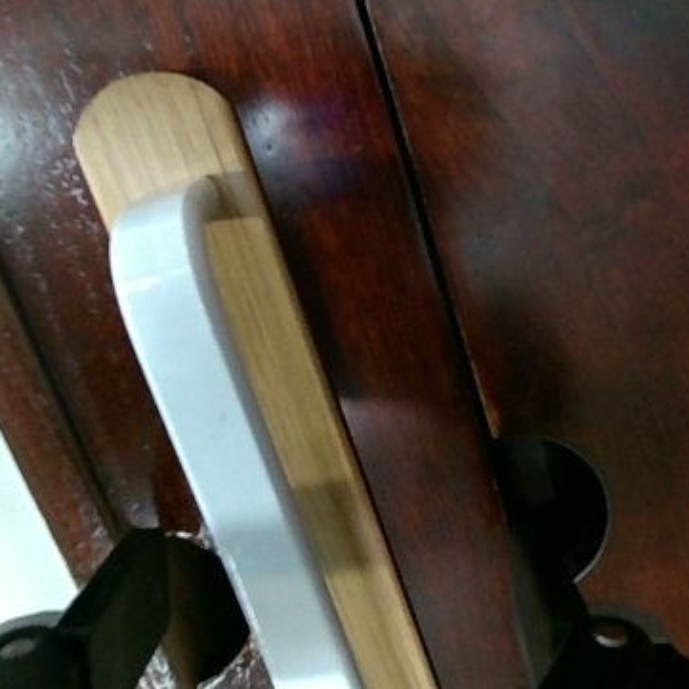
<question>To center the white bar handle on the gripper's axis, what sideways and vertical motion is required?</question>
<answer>Before approaching the white bar handle, the arm must first move 1.3 centimeters to the left and 3.0 centimeters up.</answer>
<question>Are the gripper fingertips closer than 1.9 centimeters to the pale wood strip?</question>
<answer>No</answer>
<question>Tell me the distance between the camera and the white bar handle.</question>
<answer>The z-distance from the camera to the white bar handle is 11.8 centimeters.</answer>
